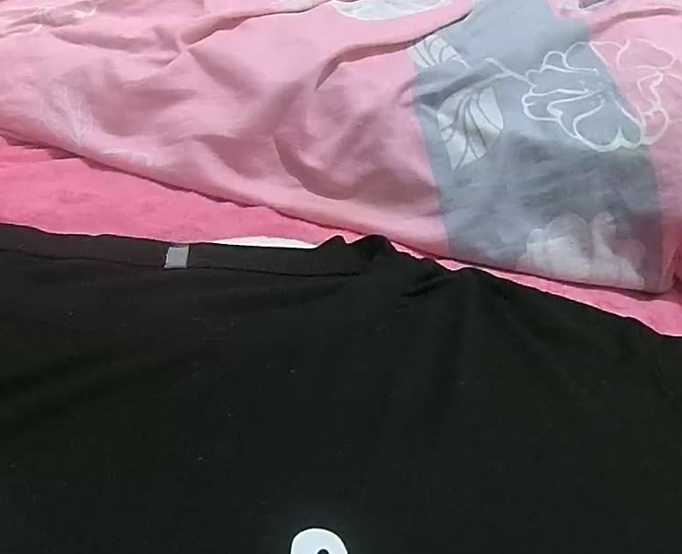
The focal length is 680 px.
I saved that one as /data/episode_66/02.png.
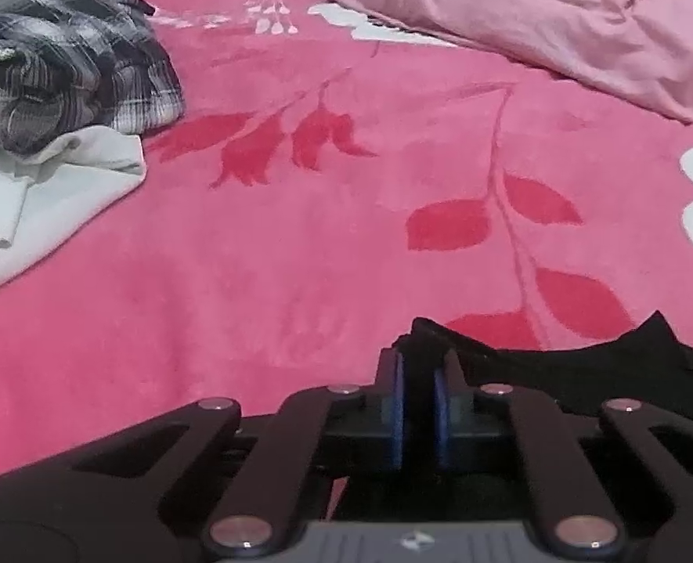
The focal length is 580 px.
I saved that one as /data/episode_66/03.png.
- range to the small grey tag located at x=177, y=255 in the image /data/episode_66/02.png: 28.7 cm
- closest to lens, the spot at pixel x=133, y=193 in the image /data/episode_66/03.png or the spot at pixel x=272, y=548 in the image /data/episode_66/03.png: the spot at pixel x=272, y=548 in the image /data/episode_66/03.png
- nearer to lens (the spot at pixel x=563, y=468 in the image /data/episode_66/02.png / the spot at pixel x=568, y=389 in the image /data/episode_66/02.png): the spot at pixel x=563, y=468 in the image /data/episode_66/02.png
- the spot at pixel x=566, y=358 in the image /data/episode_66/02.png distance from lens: 26.8 cm
